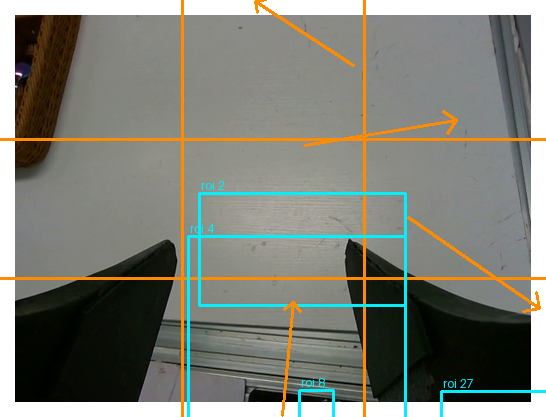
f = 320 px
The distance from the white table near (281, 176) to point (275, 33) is 0.254 metres.
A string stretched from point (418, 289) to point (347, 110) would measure 0.419 metres.
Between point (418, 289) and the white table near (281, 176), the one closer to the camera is point (418, 289).
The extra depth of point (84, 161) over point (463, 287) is 0.137 metres.
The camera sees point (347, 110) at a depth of 0.464 metres.
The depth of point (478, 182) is 0.407 metres.
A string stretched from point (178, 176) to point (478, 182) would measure 0.420 metres.
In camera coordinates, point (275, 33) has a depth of 0.521 metres.
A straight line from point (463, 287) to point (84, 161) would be 0.588 metres long.
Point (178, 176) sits 0.481 metres from the camera.
